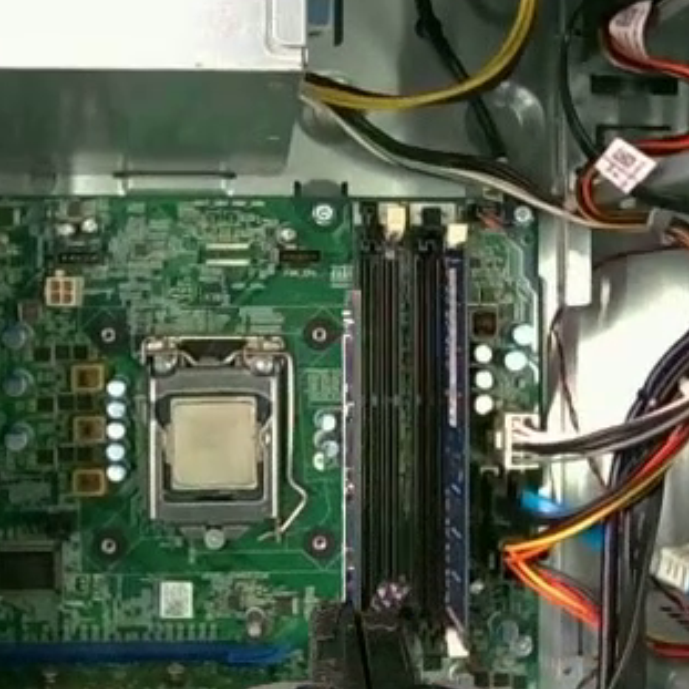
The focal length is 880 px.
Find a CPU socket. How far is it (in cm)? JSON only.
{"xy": [222, 391], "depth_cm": 31.0}
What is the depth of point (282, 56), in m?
0.175
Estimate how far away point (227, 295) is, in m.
0.316
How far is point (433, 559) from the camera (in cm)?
31.2
